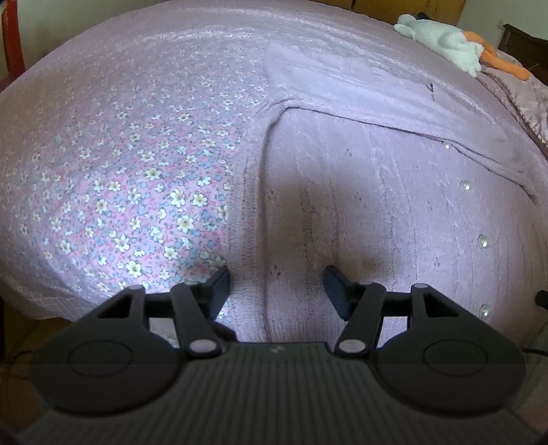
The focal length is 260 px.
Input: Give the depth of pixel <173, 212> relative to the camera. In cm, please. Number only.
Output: 15.7
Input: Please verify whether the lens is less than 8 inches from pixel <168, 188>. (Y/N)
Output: Y
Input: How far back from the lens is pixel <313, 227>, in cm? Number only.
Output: 16.8
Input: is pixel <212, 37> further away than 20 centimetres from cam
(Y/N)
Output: Y
